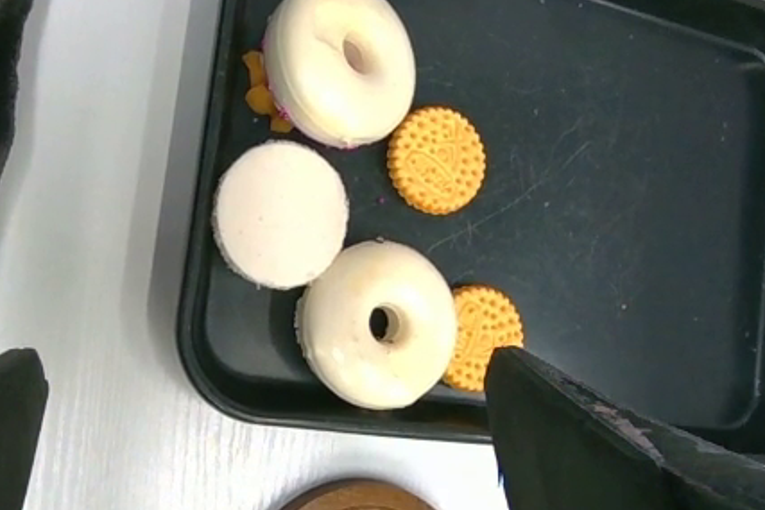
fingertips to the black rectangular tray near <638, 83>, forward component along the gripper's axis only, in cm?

24.8

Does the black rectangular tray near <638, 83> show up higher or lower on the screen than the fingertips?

higher

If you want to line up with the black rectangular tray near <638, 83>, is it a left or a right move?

right

